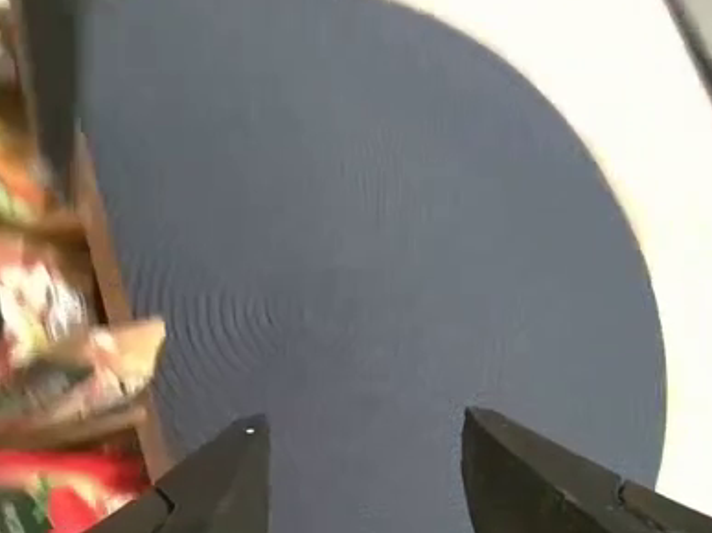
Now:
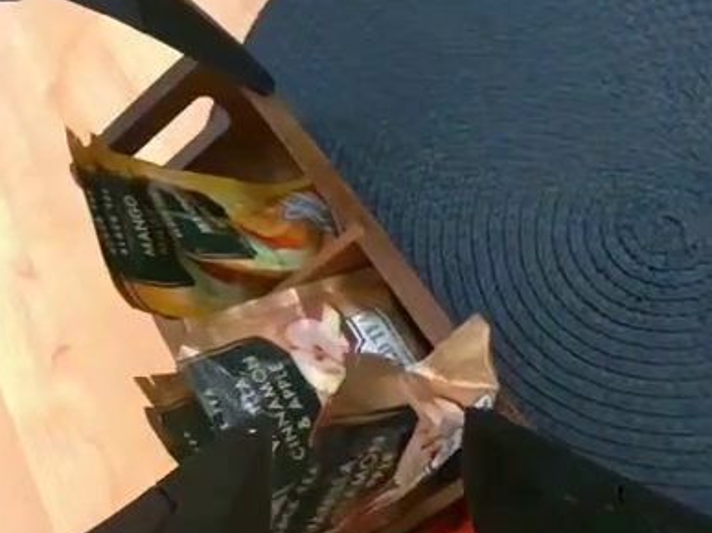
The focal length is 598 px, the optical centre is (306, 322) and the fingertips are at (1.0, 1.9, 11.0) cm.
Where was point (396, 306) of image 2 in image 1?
[95, 290]
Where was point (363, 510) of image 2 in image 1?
[20, 422]
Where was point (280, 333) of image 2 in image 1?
out of view
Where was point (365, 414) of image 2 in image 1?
[69, 361]
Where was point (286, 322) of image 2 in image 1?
[3, 261]
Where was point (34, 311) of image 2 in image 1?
out of view
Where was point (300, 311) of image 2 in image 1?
[19, 258]
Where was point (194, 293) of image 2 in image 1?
out of view
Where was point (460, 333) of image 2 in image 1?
[145, 330]
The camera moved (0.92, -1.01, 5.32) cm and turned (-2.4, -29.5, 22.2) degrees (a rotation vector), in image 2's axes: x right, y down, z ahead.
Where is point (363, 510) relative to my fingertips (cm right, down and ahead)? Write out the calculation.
In image 1: (20, 422)
Lens distortion: small
With the camera's turn undone = (20, 422) rotated by (2.4, 29.5, -22.2) degrees = (389, 424)
Disparity in y = 424 - 510 = -86 px
Pixels from centre = 424 - 322 = 102 px
Depth = (focal length · move down - pixels from centre · move ahead) / disparity = (598 · (-1.01) - 102 · 5.32) / (-86) = (-603.98 - 542.64) / (-86) = -1146.62 / (-86) = 13.3 cm
Right of the camera = (x - centre x) · depth / focal length = (363 - 306) · 13.3 / 598 = 1.3 cm
Down from the camera = (y - centre y) · depth / focal length = (510 - 322) · 13.3 / 598 = 4.2 cm
From the fingertips = (right, down, depth) - fingertips = (1.3, 4.2, 13.3) - (1.0, 1.9, 11.0) = (0.3, 2.3, 2.3) cm
If I closed now, would that point be between the fingertips? no
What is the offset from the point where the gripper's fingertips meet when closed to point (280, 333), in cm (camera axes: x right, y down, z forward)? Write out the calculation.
In image 1: out of view, so can't triangulate
Depth by eye ≈ 16.4 cm
Right of the camera = (x - centre x) · depth / focal length = (280 - 306) · 16.4 / 598 = -0.7 cm
Down from the camera = (y - centre y) · depth / focal length = (333 - 322) · 16.4 / 598 = 0.3 cm
From the fingertips = (right, down, depth) - fingertips = (-0.7, 0.3, 16.4) - (1.0, 1.9, 11.0) = (-1.7, -1.6, 5.4) cm
If I closed now, would that point be between the fingertips? no
